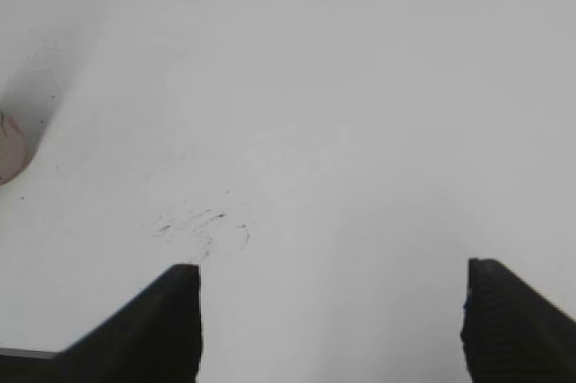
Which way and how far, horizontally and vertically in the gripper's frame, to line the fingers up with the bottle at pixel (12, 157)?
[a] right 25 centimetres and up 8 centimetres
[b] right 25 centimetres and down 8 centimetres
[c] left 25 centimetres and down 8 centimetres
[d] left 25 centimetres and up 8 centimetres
[c] left 25 centimetres and down 8 centimetres
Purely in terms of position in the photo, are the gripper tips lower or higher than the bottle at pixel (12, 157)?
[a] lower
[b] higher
[a] lower
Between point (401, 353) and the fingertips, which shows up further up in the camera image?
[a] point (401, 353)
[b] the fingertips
[b] the fingertips
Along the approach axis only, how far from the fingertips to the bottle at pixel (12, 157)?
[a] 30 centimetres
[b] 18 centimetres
[a] 30 centimetres
